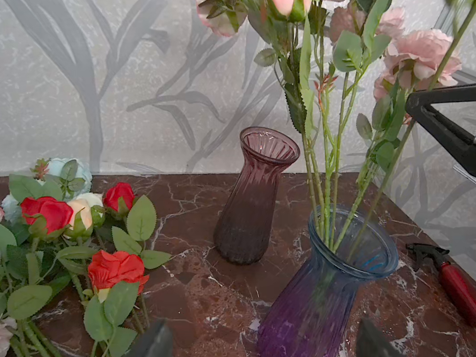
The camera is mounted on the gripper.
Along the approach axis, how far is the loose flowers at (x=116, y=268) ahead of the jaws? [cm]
23.5 centimeters
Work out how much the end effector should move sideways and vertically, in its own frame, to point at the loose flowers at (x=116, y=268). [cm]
left 18.7 centimeters / down 19.9 centimeters
